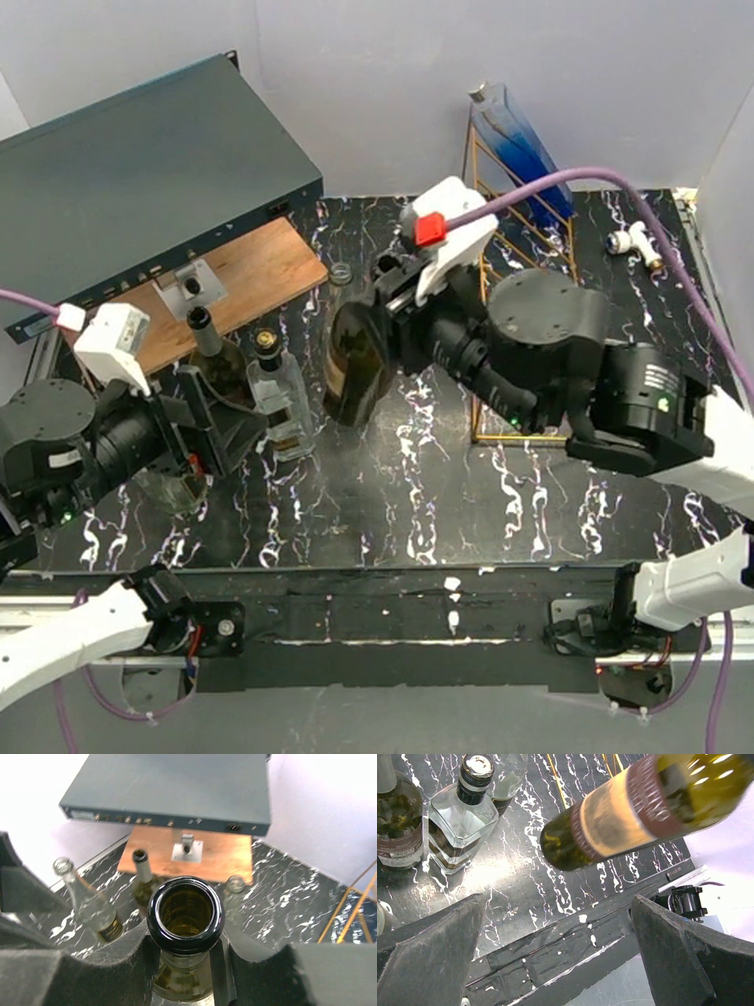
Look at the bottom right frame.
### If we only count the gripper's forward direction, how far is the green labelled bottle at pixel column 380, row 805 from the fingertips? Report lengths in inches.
4.9 in.

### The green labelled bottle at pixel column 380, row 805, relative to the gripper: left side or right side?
Left.

